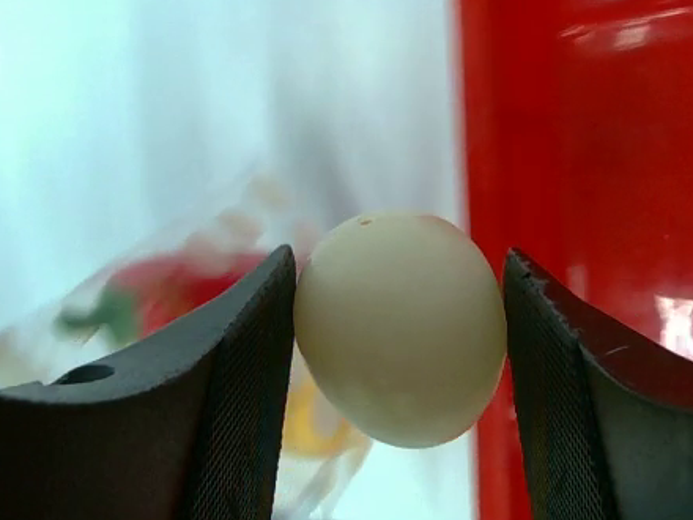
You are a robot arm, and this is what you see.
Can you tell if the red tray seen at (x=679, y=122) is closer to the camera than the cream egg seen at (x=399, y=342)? Nope.
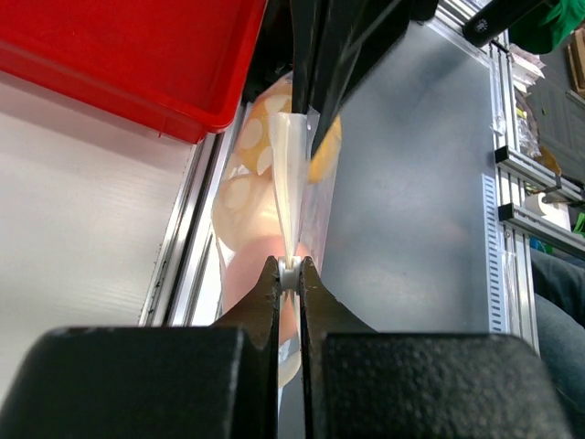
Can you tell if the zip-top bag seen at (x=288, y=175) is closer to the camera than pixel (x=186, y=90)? Yep.
